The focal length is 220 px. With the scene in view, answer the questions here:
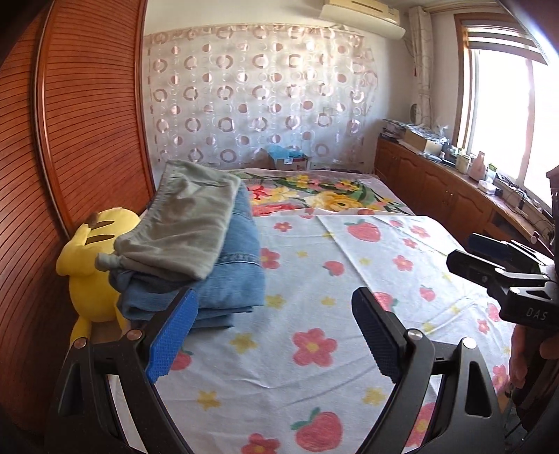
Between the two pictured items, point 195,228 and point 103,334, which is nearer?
point 195,228

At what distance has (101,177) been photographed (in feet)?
2.140

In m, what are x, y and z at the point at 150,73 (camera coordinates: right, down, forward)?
(-1.191, -1.554, 1.363)

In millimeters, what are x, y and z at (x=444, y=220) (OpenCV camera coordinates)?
(1268, -107, 1241)

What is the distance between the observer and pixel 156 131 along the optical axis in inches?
67.60

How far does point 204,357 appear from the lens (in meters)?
0.203

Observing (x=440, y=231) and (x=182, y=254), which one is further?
(x=440, y=231)

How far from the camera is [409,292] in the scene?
28.0cm

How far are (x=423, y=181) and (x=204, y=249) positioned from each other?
1.837 meters

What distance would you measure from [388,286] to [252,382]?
23.9cm

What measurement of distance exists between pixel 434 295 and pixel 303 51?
214.5 cm

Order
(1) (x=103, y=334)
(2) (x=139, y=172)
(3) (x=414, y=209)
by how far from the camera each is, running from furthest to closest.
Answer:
(3) (x=414, y=209)
(2) (x=139, y=172)
(1) (x=103, y=334)

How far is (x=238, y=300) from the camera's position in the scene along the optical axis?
0.685 feet

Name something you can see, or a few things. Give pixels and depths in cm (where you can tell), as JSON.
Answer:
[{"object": "wooden slatted wardrobe", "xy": [70, 140]}, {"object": "circle-pattern curtain", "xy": [259, 94], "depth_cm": 167.0}]

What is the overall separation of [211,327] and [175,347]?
169 millimetres

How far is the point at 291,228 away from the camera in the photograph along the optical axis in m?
0.418

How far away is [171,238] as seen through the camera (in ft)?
0.741

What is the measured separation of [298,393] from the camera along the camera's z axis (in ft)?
0.572
